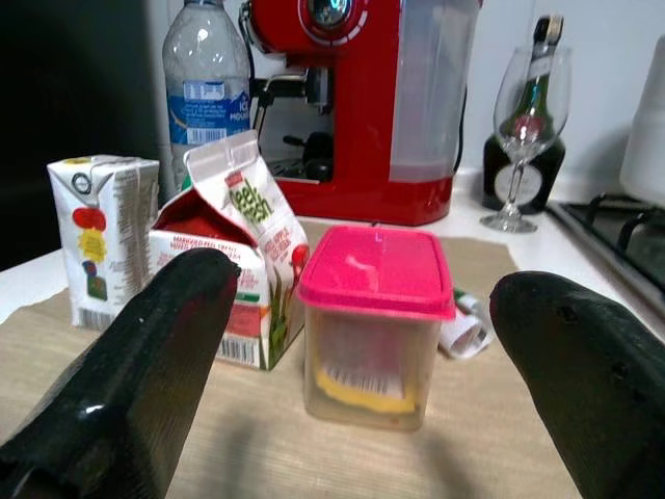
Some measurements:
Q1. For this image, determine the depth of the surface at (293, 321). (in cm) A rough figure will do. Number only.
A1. 23

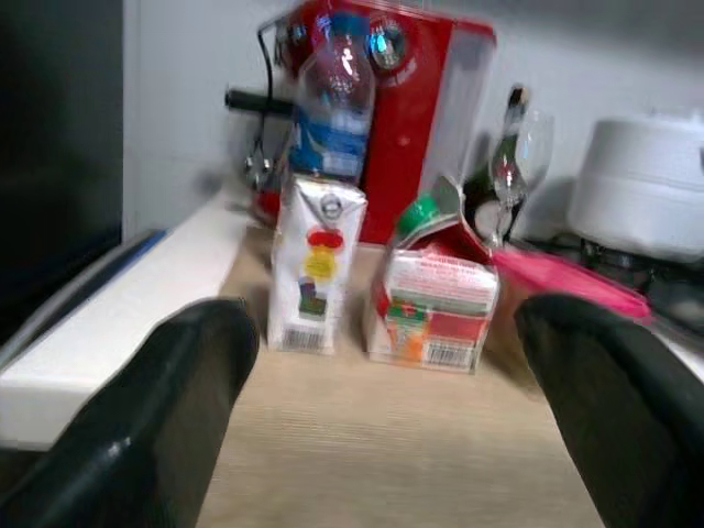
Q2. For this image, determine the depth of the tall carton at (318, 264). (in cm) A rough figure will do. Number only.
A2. 25

